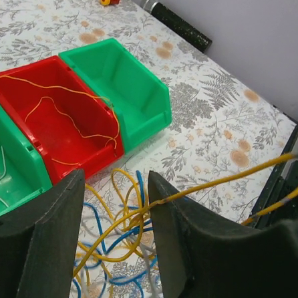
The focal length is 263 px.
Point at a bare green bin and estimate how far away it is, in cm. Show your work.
Pixel: (130, 83)
Opposite edges: (94, 43), (155, 133)
Apparent span = sqrt((155 - 94)**2 + (133 - 43)**2) = 109 px
Physical span ~ 18.5 cm
Depth = focal length * physical span / apparent span = 263 * 18.5 / 109 = 44.6 cm
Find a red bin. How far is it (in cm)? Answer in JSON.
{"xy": [77, 150], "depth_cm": 40.8}
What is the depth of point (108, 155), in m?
0.38
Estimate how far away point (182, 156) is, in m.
0.46
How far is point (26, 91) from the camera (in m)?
0.39
